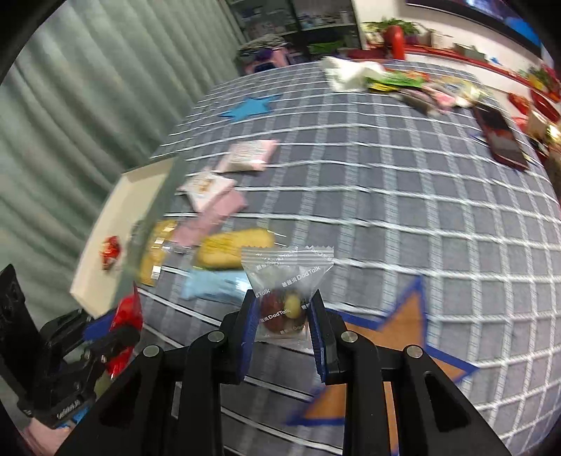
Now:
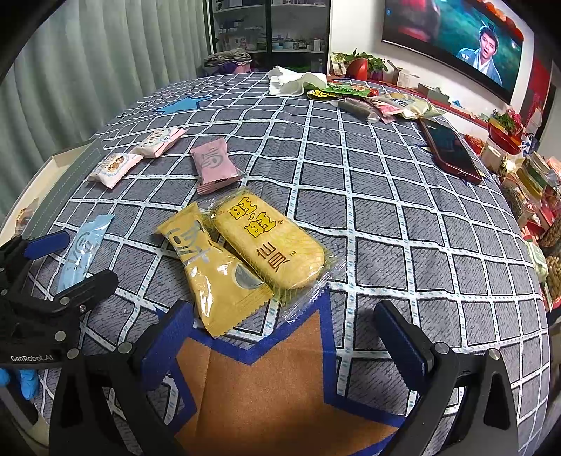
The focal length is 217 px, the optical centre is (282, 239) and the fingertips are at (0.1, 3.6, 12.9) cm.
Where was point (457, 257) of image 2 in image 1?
[509, 245]
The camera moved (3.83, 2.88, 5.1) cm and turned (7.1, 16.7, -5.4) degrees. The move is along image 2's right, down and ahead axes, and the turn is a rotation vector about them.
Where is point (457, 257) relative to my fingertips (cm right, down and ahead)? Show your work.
In image 1: (509, 245)
Lens distortion: too large to triangulate
Depth: about 12.8 cm
Right of the camera: about 13.7 cm
Down from the camera: about 1.4 cm
Offset = (right, down, depth) - fingertips = (13.7, 1.4, 12.8) - (0.1, 3.6, 12.9) = (13.6, -2.2, -0.1) cm
Between the fingers? no
